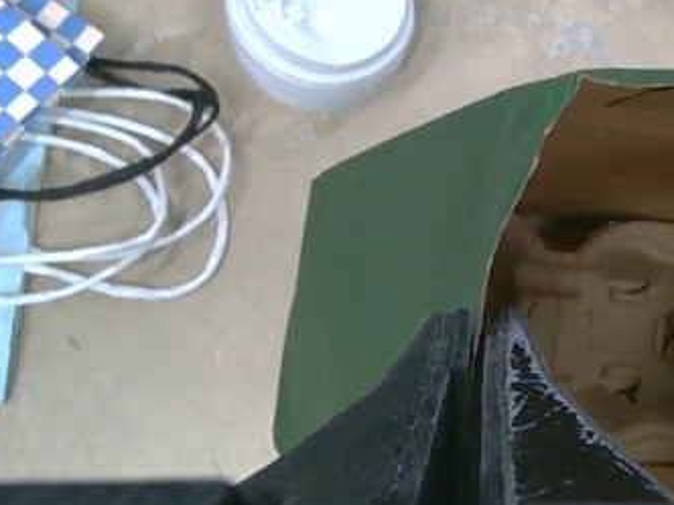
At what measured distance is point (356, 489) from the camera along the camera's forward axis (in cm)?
7.8

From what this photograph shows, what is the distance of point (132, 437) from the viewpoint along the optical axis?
1.397 ft

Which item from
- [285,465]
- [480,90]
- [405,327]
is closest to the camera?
[285,465]

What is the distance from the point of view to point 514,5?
0.468m

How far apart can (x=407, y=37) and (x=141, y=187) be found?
14.7 cm

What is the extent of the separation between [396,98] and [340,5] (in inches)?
2.42

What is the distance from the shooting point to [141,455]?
16.72 inches

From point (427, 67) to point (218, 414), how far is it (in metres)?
0.201

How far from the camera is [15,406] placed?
430mm

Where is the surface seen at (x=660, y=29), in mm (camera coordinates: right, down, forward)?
(182, -127, 464)

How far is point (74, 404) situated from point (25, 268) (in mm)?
65

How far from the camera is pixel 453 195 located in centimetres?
15.1

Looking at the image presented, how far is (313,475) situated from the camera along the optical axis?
0.081 metres

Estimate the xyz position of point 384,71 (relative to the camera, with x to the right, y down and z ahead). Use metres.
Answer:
(0.024, -0.089, 0.431)

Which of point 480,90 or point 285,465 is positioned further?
point 480,90

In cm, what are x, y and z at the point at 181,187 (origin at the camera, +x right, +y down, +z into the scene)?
(-7.3, -3.2, 44.7)

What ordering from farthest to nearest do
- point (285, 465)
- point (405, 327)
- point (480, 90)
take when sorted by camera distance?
1. point (480, 90)
2. point (405, 327)
3. point (285, 465)

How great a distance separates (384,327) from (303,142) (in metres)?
0.304

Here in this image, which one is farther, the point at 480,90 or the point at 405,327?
the point at 480,90

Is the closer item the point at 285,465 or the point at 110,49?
the point at 285,465

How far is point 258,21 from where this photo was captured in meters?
0.412

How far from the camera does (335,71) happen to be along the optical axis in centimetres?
42.0

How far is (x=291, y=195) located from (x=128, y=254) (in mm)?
79
